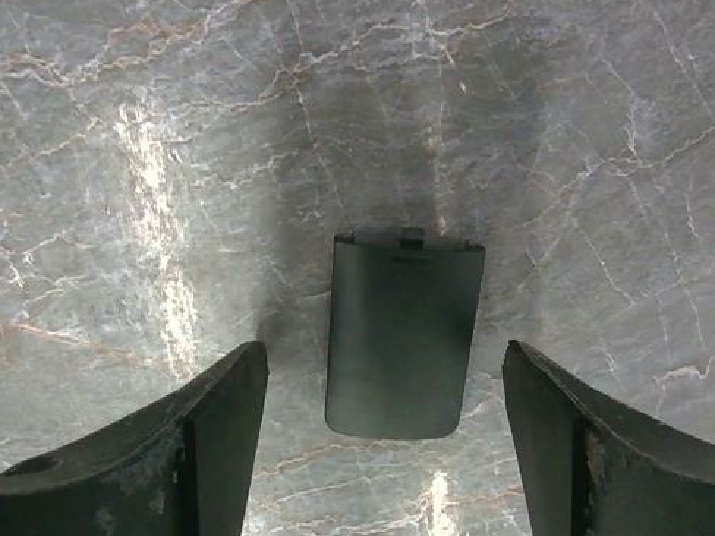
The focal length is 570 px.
How far does the spot at pixel 503,81 lie from the point of view of this shot? No need to be exact. Spell it out. one hundred thirty-four millimetres
Quick one: depth of the spot at pixel 103,204? No need to be exact. Spell it out. one hundred forty-three millimetres
what depth is the spot at pixel 687,236 at
No need to be exact. Spell it out. one hundred forty-six millimetres
Range to the spot at pixel 282,47? No need to be exact. Spell it out. one hundred thirty-one millimetres
From the camera, how far is the spot at pixel 337,158? No need to be exact. Spell it out. one hundred forty millimetres
What's the length of the vector from the spot at pixel 687,236 to the spot at pixel 517,54? No need to be exact. Spell it out. sixty-six millimetres
